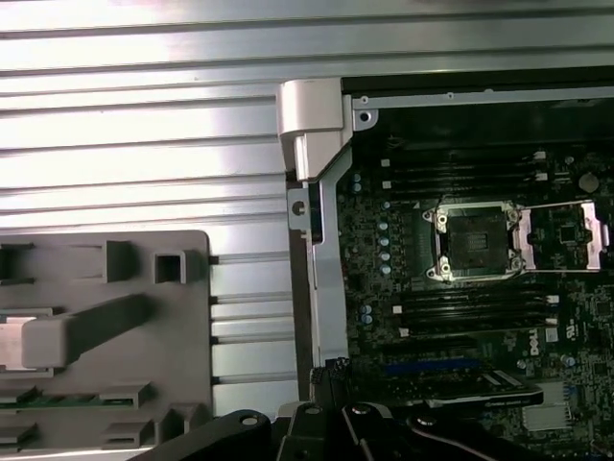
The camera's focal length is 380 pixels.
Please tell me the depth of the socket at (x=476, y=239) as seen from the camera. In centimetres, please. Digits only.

36.4

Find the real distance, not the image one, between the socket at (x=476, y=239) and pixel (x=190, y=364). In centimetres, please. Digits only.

30.3

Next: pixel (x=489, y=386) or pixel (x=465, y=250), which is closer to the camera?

pixel (x=489, y=386)

